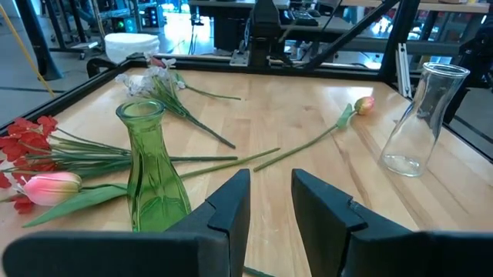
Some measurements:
### Along the viewing direction, how far away is the green vase @ (150, 169) (centimetres)? Number only.
20.9

### Width of the pink tulip @ (49, 187) please. [centimetres] Number only.
3.2

### How long would a straight line from the pink tulip @ (49, 187) to the green vase @ (150, 169) be (centimetres)? Number only.
12.3

